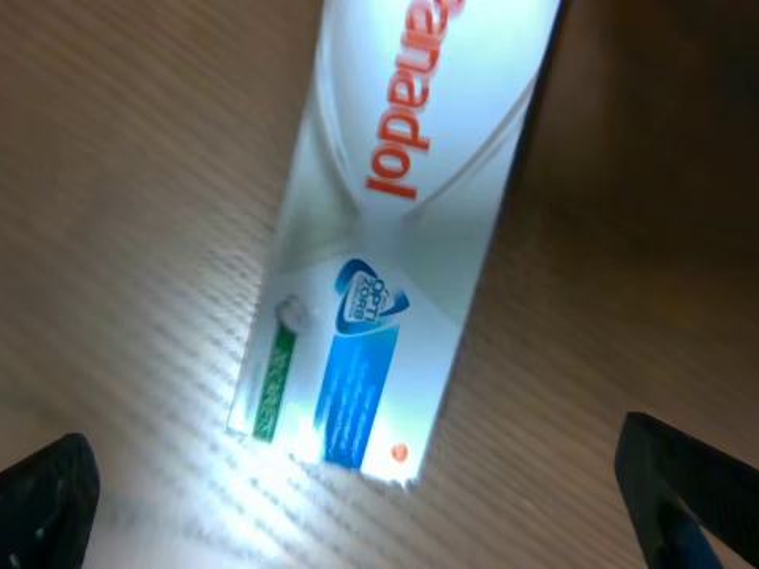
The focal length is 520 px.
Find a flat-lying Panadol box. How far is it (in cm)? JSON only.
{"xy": [396, 237], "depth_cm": 11.4}
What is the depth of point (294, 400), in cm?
12.4
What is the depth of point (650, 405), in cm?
13.9
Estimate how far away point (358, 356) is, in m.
0.12
